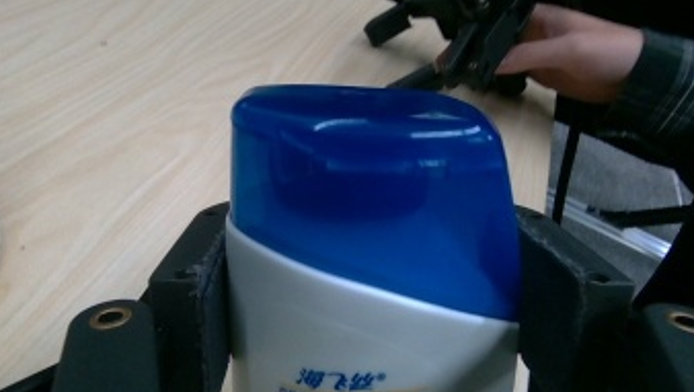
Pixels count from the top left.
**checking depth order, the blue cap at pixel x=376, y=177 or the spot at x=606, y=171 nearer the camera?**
The blue cap at pixel x=376, y=177.

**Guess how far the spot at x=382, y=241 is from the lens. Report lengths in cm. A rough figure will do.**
7 cm.

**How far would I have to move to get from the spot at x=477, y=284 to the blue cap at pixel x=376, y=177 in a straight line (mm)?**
26 mm.

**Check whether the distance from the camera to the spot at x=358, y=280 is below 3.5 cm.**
Nope.

